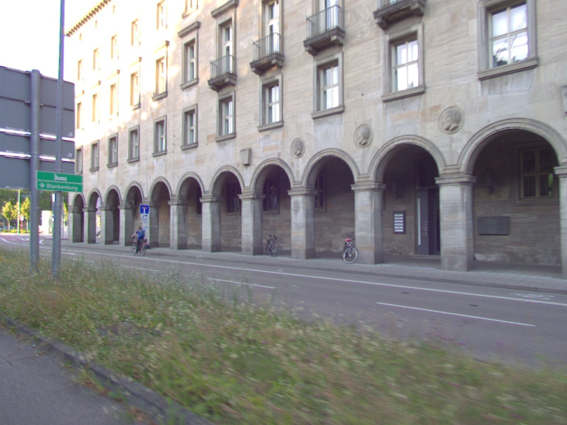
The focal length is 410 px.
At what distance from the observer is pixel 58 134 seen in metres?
10.9

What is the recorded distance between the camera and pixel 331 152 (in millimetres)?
17873

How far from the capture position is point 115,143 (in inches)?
1292

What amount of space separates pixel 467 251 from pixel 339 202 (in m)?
8.83

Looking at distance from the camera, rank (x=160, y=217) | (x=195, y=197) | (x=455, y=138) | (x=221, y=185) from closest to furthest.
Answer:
(x=455, y=138) < (x=221, y=185) < (x=195, y=197) < (x=160, y=217)

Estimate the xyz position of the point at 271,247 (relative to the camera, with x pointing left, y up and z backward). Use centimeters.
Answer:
(58, -172, -2059)

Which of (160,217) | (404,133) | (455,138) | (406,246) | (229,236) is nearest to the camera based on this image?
(455,138)

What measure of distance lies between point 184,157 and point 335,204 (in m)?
10.3

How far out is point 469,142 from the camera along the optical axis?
13785 millimetres

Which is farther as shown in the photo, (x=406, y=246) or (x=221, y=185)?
(x=221, y=185)

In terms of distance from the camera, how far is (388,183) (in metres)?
19.7

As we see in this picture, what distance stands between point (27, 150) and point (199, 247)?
64.6 ft

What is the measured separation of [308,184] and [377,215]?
3.94 m

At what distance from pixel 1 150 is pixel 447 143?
13344 mm

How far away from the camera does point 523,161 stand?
52.5 ft

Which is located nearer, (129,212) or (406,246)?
(406,246)

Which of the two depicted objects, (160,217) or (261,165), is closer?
(261,165)

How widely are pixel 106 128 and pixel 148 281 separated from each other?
86.3 ft

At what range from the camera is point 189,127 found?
26327mm

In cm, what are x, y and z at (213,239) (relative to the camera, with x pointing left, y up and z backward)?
(407, -153, -2402)

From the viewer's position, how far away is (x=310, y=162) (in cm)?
1866

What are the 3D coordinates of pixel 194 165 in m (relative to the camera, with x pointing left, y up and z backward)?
(5.45, 2.80, -25.14)

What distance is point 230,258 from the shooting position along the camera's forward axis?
20900mm
